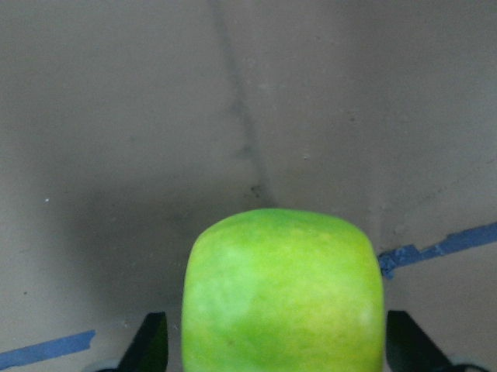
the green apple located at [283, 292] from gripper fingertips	62 mm.
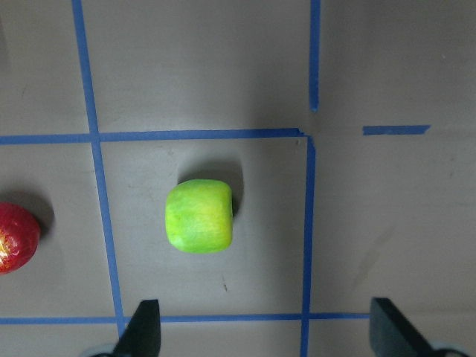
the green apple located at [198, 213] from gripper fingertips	181 mm.
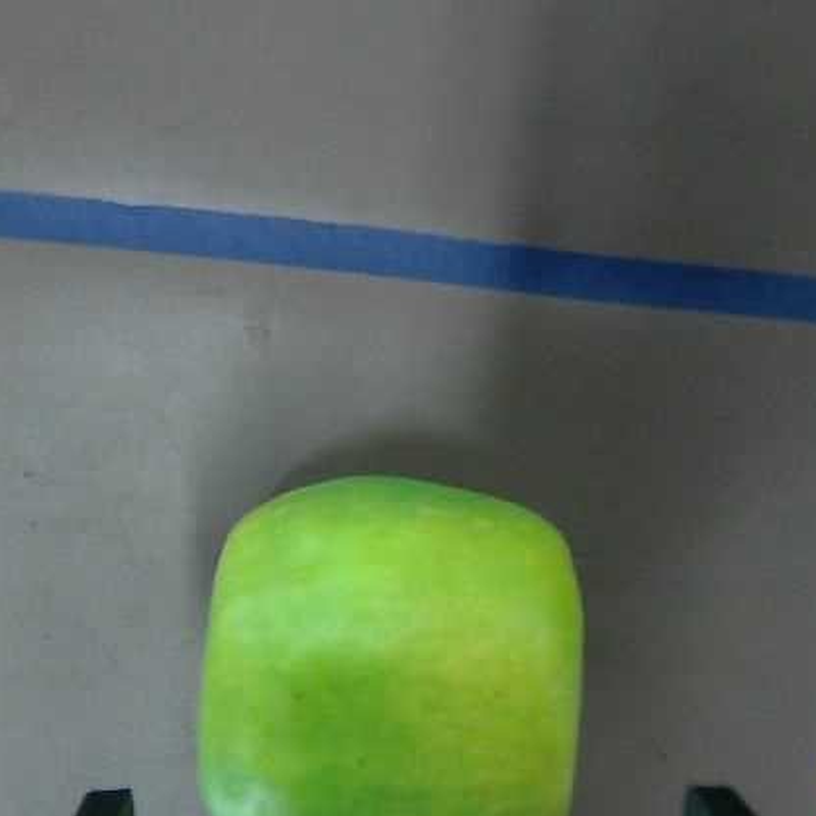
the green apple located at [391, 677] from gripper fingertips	30 mm.
